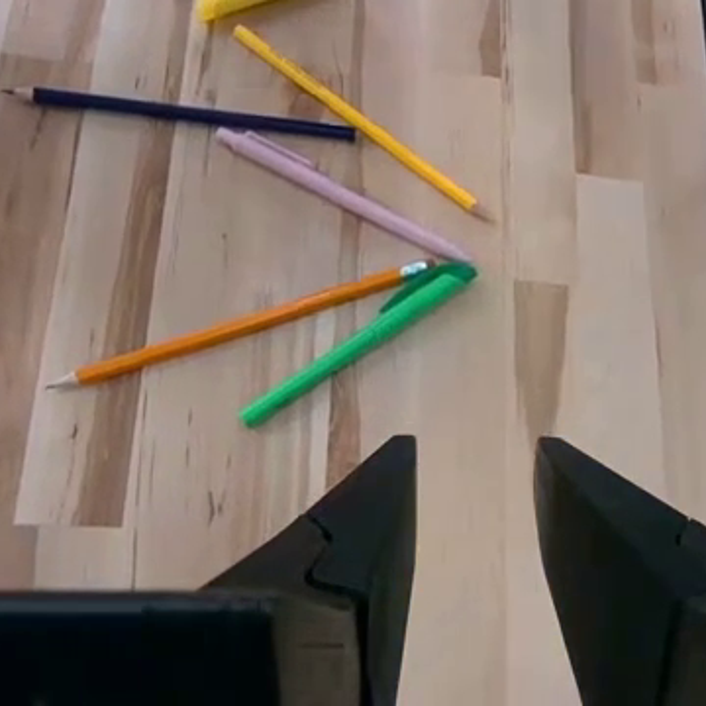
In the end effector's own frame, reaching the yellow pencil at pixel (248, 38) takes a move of 11.0 cm left, 10.3 cm up and 29.0 cm forward.
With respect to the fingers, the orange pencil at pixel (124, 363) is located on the left.
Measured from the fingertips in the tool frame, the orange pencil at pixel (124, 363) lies 15.2 cm left, 4.8 cm down and 18.0 cm forward.
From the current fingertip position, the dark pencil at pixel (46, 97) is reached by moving 20.3 cm left, 7.1 cm up and 24.5 cm forward.
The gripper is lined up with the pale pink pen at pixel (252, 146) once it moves 10.3 cm left and 4.7 cm up.
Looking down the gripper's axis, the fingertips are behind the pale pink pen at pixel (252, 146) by 25.3 cm.
